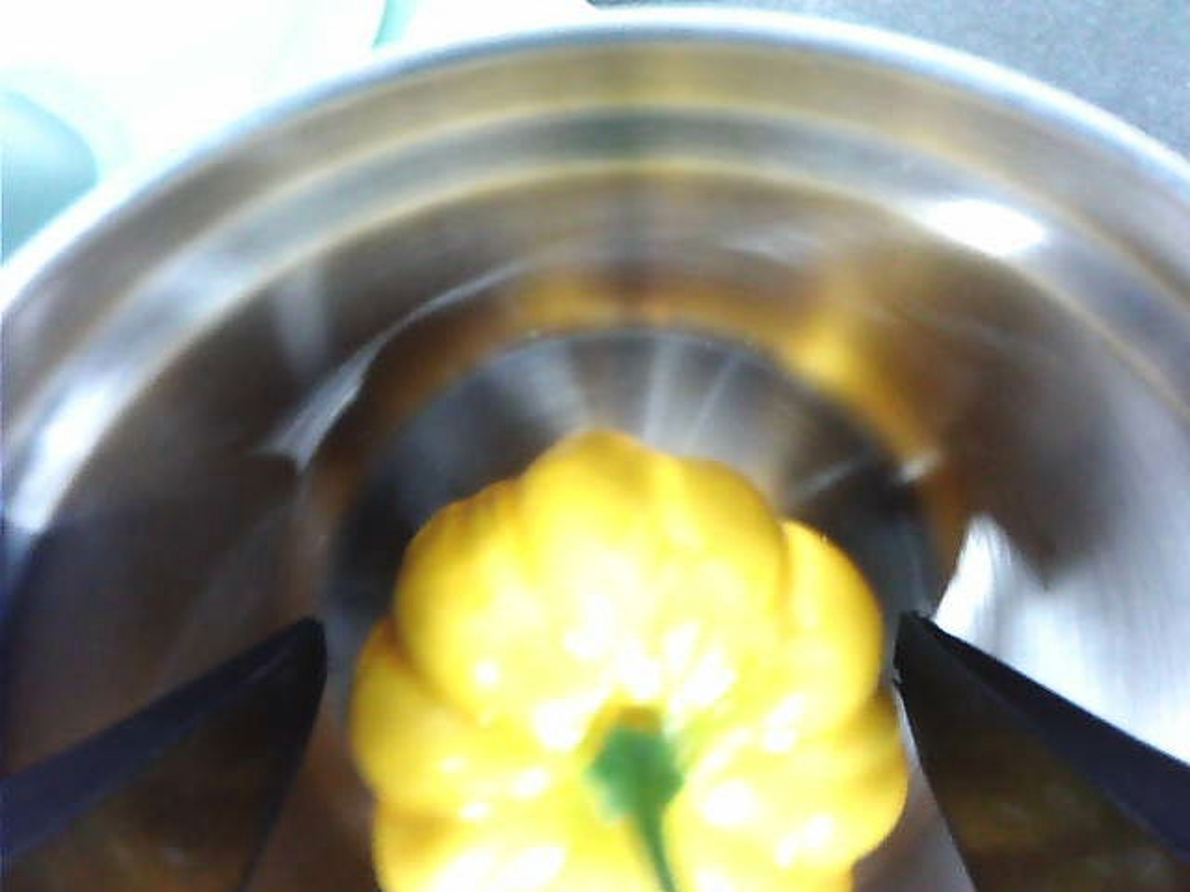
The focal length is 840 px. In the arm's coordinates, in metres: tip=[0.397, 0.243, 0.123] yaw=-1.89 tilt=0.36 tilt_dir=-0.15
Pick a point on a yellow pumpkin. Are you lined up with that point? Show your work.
Yellow pumpkin: pixel (633, 651)
Spot straight below the gripper: (616, 644)
Error right in the image: about 0.003 m
Error up in the image: about 0.005 m
Image right, in the arm's axes = (cos(yaw), sin(yaw)) = (cos(-1.89), sin(-1.89)) = (-0.314, -0.949)
Image up, in the arm's axes = (-sin(yaw), cos(yaw)) = (0.949, -0.314)
Move = error right * image right + error up * image up = 0.003 * (-0.314, -0.949) + 0.005 * (0.949, -0.314) = (0.004, -0.004) m
Target = tip + move = (0.397, 0.243) + (0.004, -0.004) = (0.401, 0.239) m
Length of the move = sqrt(0.004^2 + (-0.004)^2) = 0.006 m
Lined up (within 0.02 m)? 0.006 < 0.02, so yes
